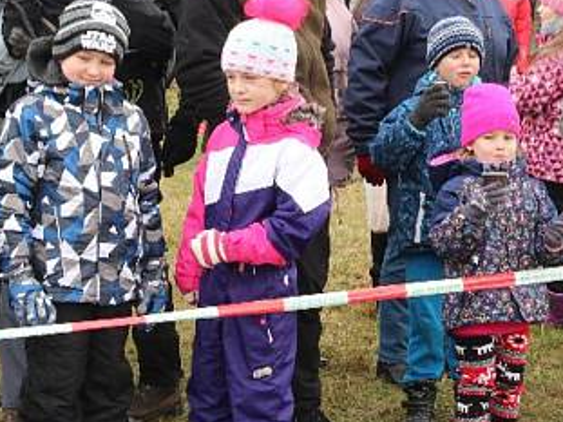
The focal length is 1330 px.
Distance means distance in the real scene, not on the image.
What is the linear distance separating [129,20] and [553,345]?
323cm

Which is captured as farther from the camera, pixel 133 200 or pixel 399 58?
pixel 399 58

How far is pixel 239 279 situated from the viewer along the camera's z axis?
4.63 meters

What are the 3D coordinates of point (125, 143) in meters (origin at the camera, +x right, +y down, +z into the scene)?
(-0.53, -0.23, 4.54)

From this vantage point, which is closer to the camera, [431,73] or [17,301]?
[17,301]

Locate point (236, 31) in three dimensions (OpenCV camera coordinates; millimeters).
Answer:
(-156, -618, 4563)

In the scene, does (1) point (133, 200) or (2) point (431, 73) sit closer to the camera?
(1) point (133, 200)

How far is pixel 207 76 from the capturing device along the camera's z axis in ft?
17.1

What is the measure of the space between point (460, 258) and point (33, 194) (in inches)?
64.9

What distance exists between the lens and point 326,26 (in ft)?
18.7

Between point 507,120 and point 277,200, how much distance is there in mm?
975

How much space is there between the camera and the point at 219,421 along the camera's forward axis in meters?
4.72

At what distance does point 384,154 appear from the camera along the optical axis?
17.8 feet

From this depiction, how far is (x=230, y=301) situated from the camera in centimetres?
464

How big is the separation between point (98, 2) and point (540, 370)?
127 inches

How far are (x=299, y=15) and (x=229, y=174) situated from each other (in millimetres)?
660

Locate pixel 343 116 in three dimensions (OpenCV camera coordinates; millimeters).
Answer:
(267, -411, 5816)

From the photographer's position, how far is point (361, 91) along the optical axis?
225 inches

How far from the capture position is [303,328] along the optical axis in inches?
215

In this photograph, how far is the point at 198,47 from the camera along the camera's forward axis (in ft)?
17.1

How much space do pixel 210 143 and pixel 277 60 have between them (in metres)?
0.41
